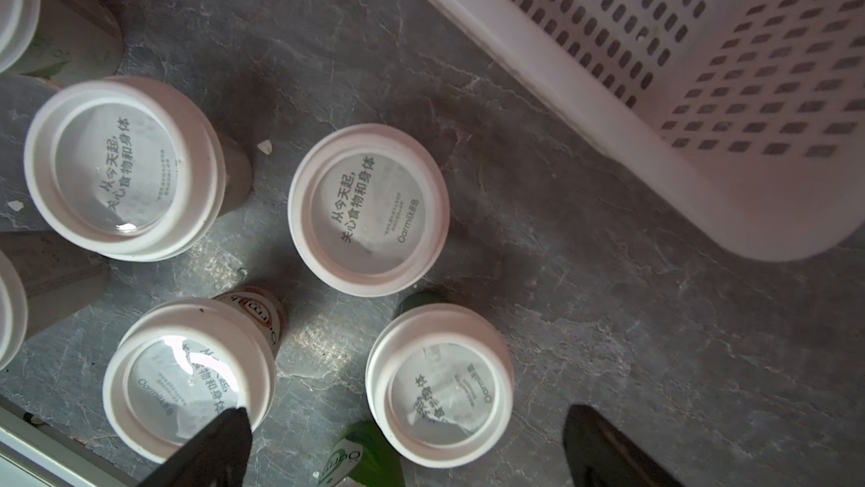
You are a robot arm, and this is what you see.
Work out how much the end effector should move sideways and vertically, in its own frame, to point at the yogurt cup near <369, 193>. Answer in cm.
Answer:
1.6 centimetres left and 3.7 centimetres up.
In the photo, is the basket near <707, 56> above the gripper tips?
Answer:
Yes.
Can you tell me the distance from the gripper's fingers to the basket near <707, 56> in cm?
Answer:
25.4 centimetres.
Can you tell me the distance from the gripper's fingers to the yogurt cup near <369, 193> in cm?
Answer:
8.9 centimetres.
